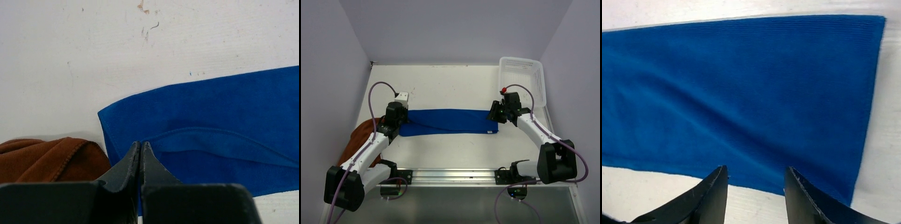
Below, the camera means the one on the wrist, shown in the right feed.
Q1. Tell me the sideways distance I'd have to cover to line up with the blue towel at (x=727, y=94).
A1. 1.0 inches to the left

